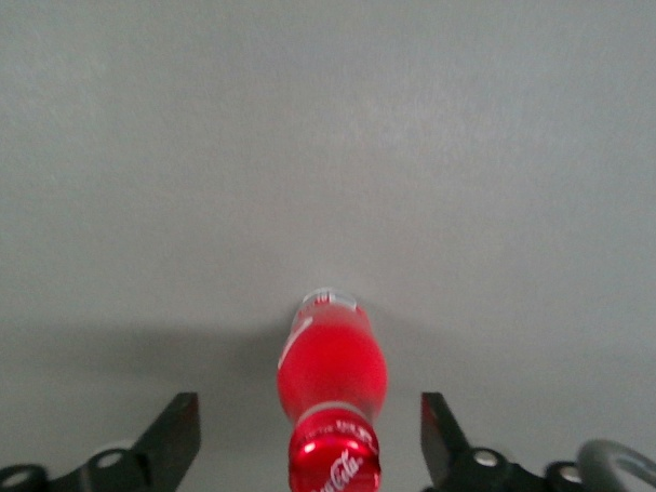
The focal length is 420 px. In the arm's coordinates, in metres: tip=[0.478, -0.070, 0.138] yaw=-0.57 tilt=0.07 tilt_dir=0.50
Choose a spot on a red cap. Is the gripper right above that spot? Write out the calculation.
Red cap: at (334, 474)
Spot straight below the gripper: (305, 403)
Gap right in the picture ≈ 0.010 m
Gap up in the picture ≈ -0.004 m
Picture right, in the arm's axes = (cos(yaw), sin(yaw)) = (cos(-0.57), sin(-0.57)) = (0.842, -0.540)
Picture up, in the arm's axes = (-sin(yaw), cos(yaw)) = (0.540, 0.842)
Move = gap right * picture right + gap up * picture up = 0.010 * (0.842, -0.540) + (-0.004) * (0.540, 0.842) = (0.006, -0.009) m
Target = tip + move = (0.478, -0.070) + (0.006, -0.009) = (0.484, -0.079) m
Distance to move = sqrt(0.006^2 + (-0.009)^2) = 0.011 m
Lined up (within 0.02 m)? 0.011 < 0.02, so yes
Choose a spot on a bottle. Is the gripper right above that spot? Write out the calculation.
Bottle: at (332, 372)
Spot straight below the gripper: (305, 403)
Gap right in the picture ≈ 0.011 m
Gap up in the picture ≈ 0.009 m
Picture right, in the arm's axes = (cos(yaw), sin(yaw)) = (cos(-0.57), sin(-0.57)) = (0.842, -0.540)
Picture up, in the arm's axes = (-sin(yaw), cos(yaw)) = (0.540, 0.842)
Move = gap right * picture right + gap up * picture up = 0.011 * (0.842, -0.540) + 0.009 * (0.540, 0.842) = (0.014, 0.002) m
Target = tip + move = (0.478, -0.070) + (0.014, 0.002) = (0.492, -0.068) m
Distance to move = sqrt(0.014^2 + 0.002^2) = 0.014 m
Lined up (within 0.02 m)? 0.014 < 0.02, so yes
